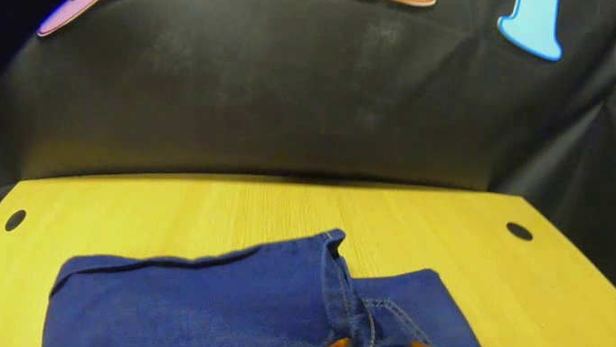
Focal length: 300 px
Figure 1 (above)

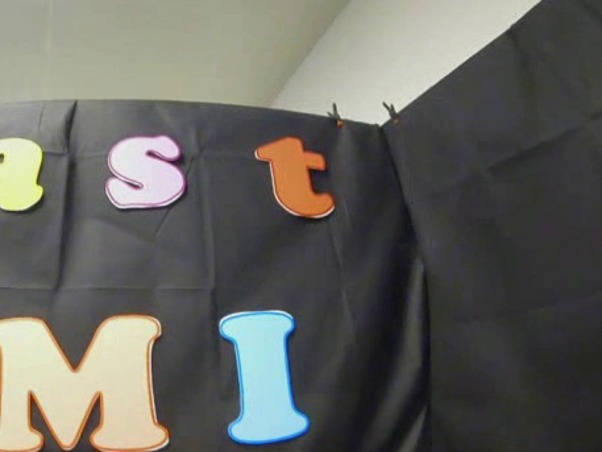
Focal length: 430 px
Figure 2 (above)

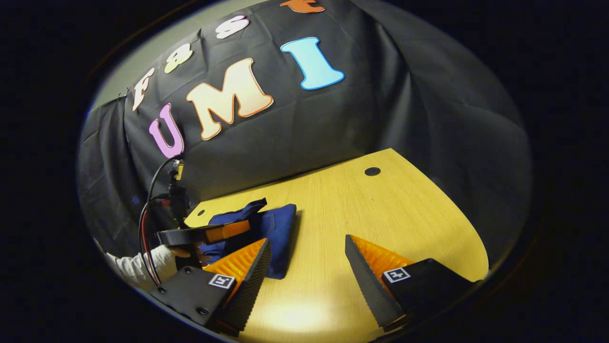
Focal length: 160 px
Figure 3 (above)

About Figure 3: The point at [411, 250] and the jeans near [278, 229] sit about 30.5 centimetres from each other.
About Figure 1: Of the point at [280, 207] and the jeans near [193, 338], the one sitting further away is the point at [280, 207].
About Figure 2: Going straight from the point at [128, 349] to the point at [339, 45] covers 159.2 centimetres.
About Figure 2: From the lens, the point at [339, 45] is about 167.3 centimetres away.
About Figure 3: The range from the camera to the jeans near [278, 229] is 35.2 centimetres.
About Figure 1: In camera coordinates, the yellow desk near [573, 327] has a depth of 18.8 centimetres.
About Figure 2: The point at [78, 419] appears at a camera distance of 60.7 centimetres.
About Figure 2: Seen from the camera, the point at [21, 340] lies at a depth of 62.1 centimetres.
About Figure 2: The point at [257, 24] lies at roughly 178.2 centimetres from the camera.
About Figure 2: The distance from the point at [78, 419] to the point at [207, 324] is 33.1 centimetres.
